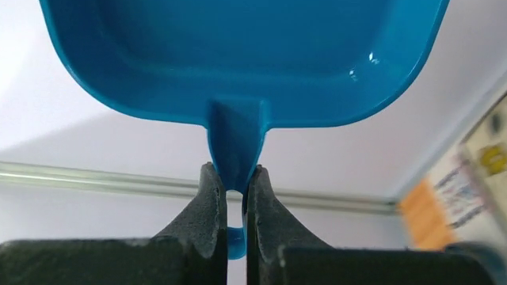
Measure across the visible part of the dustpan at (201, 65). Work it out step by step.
Real span ≈ 11.1 cm
Opposite edges: (65, 65), (422, 65)
Span in the image = 422 - 65 = 357 px
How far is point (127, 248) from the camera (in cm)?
3.3
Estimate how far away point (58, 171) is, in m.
0.674
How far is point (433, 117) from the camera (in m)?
0.611
